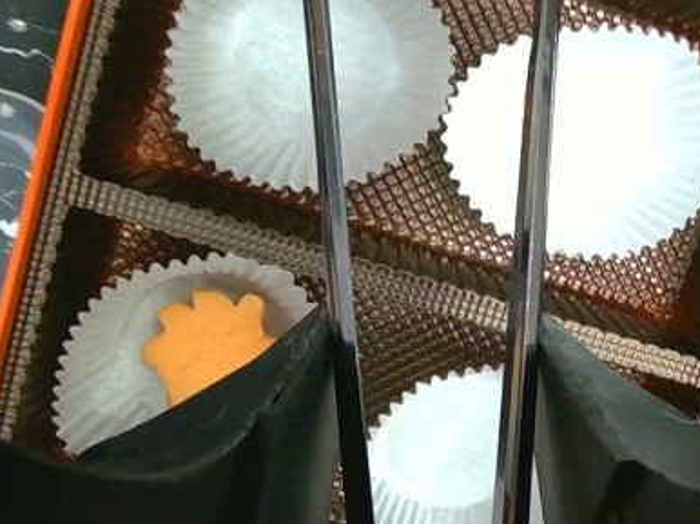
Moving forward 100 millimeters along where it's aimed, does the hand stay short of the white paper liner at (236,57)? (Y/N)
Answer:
N
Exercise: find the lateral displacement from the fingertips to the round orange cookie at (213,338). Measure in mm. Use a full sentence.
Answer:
The TCP must translate sideways to align with the round orange cookie at (213,338), by 72 millimeters left.
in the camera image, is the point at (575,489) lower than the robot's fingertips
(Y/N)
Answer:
Y.
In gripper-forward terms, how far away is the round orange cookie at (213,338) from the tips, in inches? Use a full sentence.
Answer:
Counting only the direction the gripper points, the round orange cookie at (213,338) is ahead of the jaw tips by 1.4 inches.
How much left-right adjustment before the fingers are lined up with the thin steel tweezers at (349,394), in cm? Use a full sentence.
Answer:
Seen from the wrist camera, the thin steel tweezers at (349,394) is offset from the fingertips by 1.7 centimeters left.
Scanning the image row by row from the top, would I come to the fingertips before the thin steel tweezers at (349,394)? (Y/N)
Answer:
Y.
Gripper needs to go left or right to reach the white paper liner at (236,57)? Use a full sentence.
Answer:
For alignment with the white paper liner at (236,57), the direction of travel is left.
